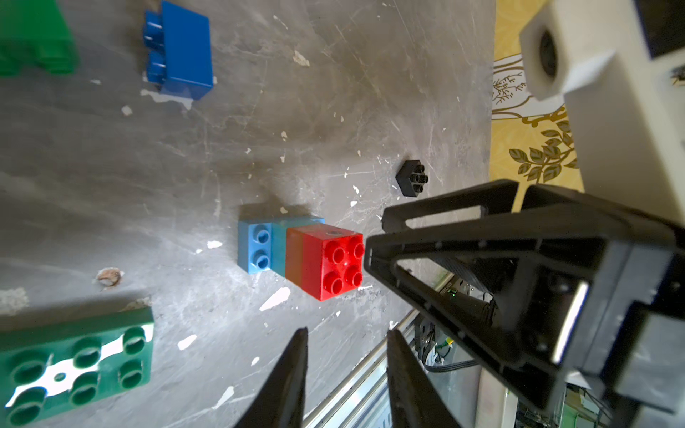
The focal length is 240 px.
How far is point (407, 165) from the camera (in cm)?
29.8
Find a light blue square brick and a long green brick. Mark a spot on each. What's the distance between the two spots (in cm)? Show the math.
Light blue square brick: pixel (255, 239), depth ≈ 15.7 cm
Long green brick: pixel (67, 364), depth ≈ 10.4 cm
Gap in the image plane ≈ 7.7 cm
Depth gap = 15.7 - 10.4 = 5.3 cm
Straight-line distance = √(gap in the image plane² + depth gap²) = √(7.7² + 5.3²) = 9.3 cm
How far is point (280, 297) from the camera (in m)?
0.198
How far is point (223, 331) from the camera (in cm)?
16.9
